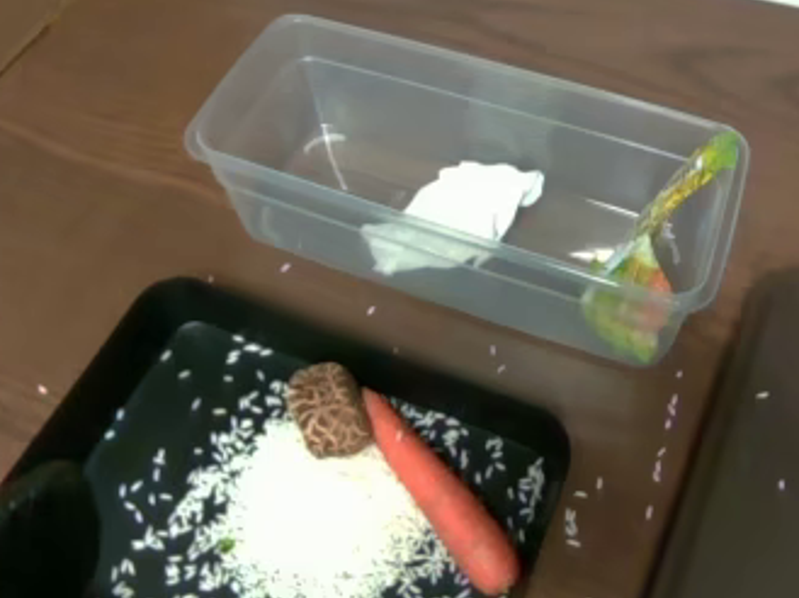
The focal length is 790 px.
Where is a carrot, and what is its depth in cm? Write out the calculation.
Location: (472, 536)
Edges: (364, 403), (510, 585)
Span in pixels = sqrt((510 - 364)^2 + (585 - 403)^2) = 233 px
Physical span: about 12.6 cm
Distance from the camera = focal length * physical span / span in pixels = 790 * 12.6 / 233 = 42.7 cm
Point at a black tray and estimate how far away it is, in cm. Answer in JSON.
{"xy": [185, 317], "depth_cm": 49.2}
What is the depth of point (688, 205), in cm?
44.7
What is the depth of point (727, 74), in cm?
63.1
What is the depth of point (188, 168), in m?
0.580
